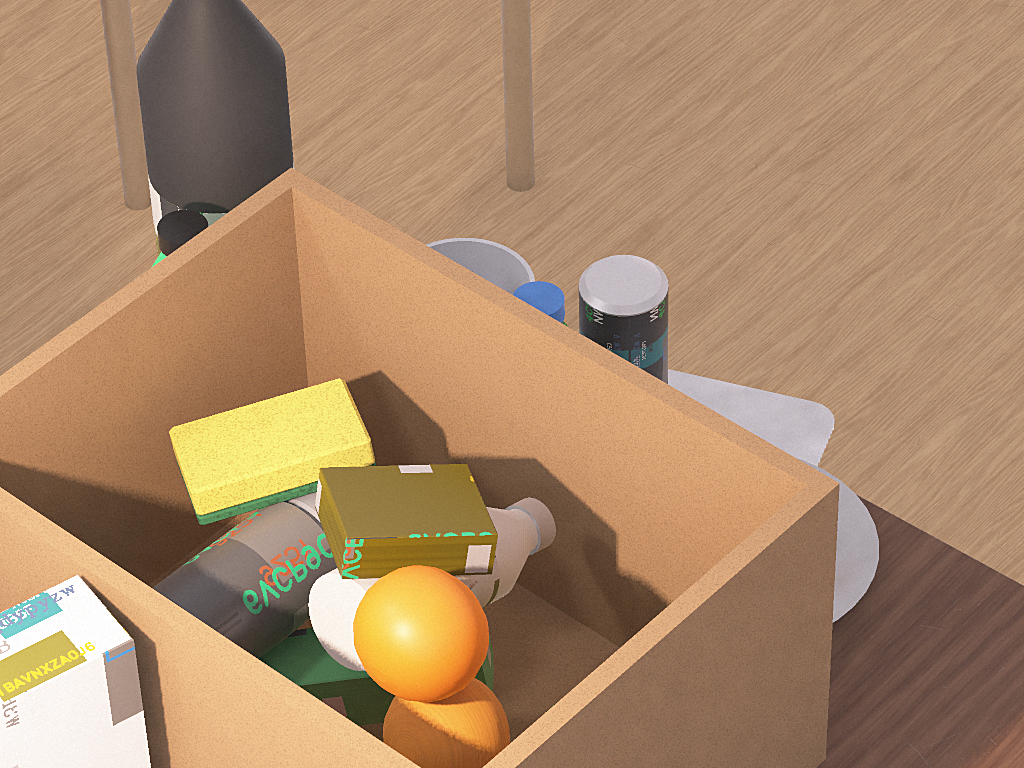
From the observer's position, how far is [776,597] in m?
2.016

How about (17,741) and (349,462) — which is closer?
(17,741)

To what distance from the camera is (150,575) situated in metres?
2.266

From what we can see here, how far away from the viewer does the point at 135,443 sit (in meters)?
2.193

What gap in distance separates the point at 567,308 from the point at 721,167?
10.14 inches

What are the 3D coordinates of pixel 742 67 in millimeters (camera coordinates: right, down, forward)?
(237, -325, 3932)

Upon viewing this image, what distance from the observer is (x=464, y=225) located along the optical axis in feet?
12.345

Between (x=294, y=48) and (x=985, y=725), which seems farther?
(x=294, y=48)

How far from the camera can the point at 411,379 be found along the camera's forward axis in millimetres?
2221

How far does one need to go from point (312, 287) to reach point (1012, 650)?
0.459m

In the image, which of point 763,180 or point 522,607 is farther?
point 763,180

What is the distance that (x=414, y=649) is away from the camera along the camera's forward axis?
6.436 ft

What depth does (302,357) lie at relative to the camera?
2286 mm

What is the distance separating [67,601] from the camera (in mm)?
1965

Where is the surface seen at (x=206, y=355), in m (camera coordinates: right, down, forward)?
(-0.176, -0.016, 2.207)

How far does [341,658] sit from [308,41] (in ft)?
6.501

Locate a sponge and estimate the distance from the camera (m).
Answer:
[269, 450], 2.135 m

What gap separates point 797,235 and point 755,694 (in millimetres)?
1725
